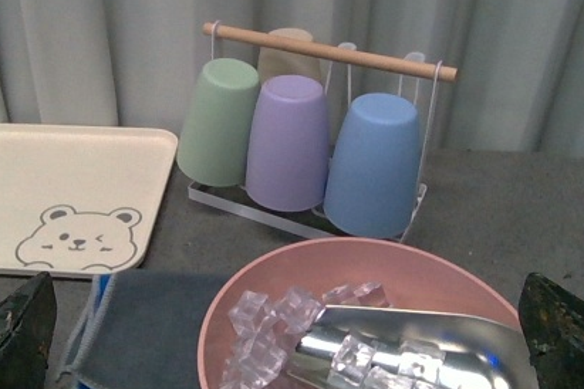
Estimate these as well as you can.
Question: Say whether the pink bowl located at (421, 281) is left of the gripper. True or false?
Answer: false

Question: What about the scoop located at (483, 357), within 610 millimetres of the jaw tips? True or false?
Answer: true

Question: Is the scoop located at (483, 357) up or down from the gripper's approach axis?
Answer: down

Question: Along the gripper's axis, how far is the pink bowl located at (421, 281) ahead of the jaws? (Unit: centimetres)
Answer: 22.2 centimetres

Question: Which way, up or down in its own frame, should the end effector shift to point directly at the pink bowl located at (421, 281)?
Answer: down

